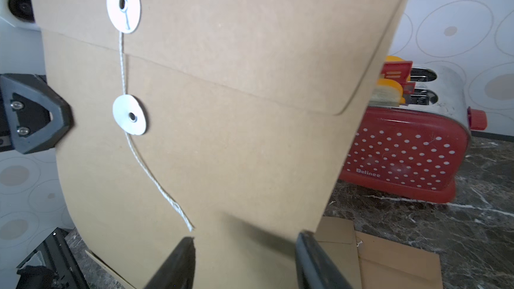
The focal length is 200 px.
How close are the fingertips to the red dotted toaster @ 401,152, distance-wise? (in centimeters) 36.4 centimetres
